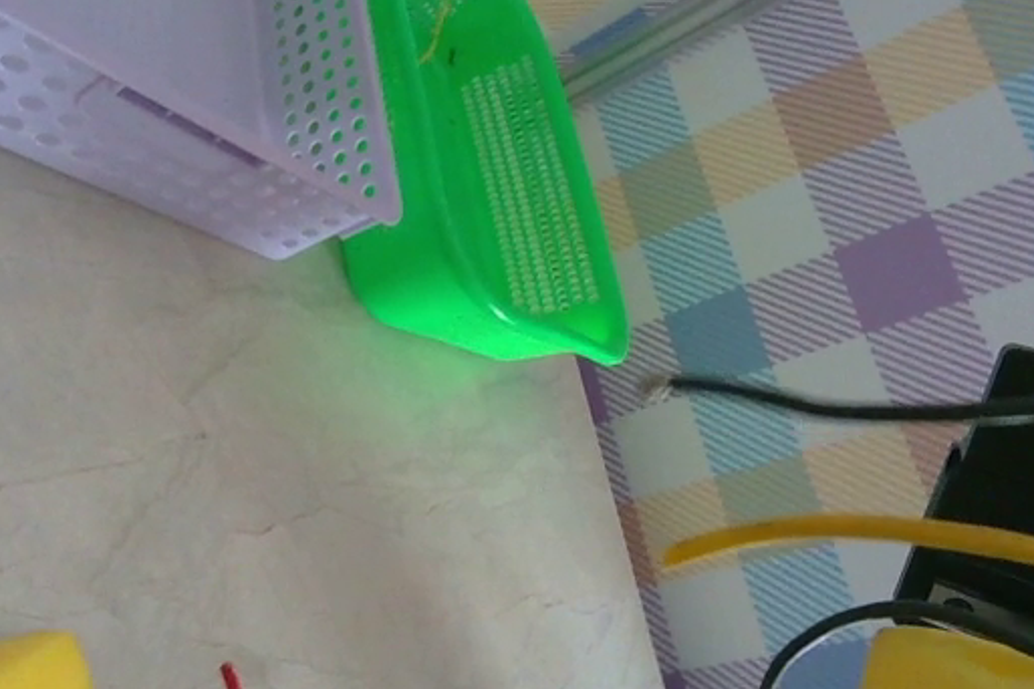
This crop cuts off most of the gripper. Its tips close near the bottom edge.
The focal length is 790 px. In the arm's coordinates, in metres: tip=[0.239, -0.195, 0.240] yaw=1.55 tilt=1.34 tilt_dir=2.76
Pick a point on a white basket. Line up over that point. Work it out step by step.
White basket: at (164, 43)
Spot straight below the gripper: left of the image
Gap right in the image ≈ 0.006 m
Gap up in the image ≈ 0.374 m
Image right, in the arm's axes = (cos(yaw), sin(yaw)) = (cos(1.55), sin(1.55)) = (0.021, 1.000)
Image up, in the arm's axes = (-sin(yaw), cos(yaw)) = (-1.000, 0.021)
Move = gap right * image right + gap up * image up = 0.006 * (0.021, 1.000) + 0.374 * (-1.000, 0.021) = (-0.374, 0.014) m
New position = tip + move = (0.239, -0.195) + (-0.374, 0.014) = (-0.135, -0.181) m
Distance to move = sqrt((-0.374)^2 + 0.014^2) = 0.374 m
Lined up to begin with (within 0.02 m)? 0.374 >= 0.02, so no
